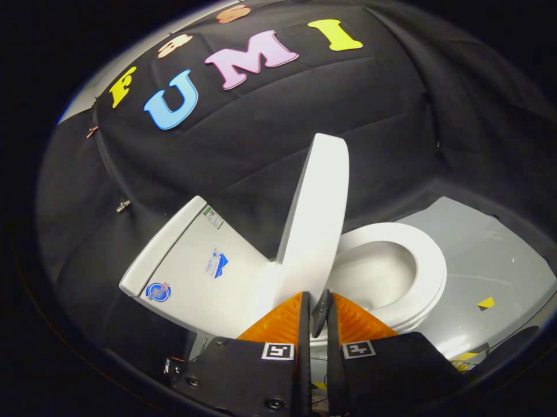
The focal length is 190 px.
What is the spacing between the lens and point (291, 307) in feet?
0.362

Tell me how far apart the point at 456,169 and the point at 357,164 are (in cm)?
54.0

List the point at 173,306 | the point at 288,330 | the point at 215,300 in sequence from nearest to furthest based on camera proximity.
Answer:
the point at 288,330 → the point at 173,306 → the point at 215,300

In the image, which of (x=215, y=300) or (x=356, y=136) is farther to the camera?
(x=356, y=136)

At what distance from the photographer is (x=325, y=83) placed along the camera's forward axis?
24.88 inches

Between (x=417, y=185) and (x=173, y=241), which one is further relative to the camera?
(x=417, y=185)

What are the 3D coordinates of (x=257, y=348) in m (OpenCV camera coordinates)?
(-0.013, 0.070, 0.062)

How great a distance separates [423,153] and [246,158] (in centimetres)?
89.8

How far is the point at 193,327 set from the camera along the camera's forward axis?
0.279 metres

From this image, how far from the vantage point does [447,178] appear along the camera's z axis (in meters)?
0.705

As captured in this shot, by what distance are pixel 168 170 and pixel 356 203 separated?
1.025 m

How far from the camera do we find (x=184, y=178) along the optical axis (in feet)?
2.977

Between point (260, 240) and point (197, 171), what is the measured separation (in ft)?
1.839

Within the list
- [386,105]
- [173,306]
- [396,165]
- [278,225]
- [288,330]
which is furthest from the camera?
[278,225]

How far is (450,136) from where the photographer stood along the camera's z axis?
56.7 centimetres

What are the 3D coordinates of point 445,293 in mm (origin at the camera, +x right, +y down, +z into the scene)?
(500, 307, 360)

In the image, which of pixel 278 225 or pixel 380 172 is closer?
pixel 380 172

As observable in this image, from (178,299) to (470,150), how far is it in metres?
1.169

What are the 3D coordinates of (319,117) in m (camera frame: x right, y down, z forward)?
(0.156, -0.451, 0.721)

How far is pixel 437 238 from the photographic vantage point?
569 millimetres

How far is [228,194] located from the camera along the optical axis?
0.946 meters

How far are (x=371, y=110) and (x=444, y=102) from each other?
15.68 inches

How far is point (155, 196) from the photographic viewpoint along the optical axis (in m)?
0.976
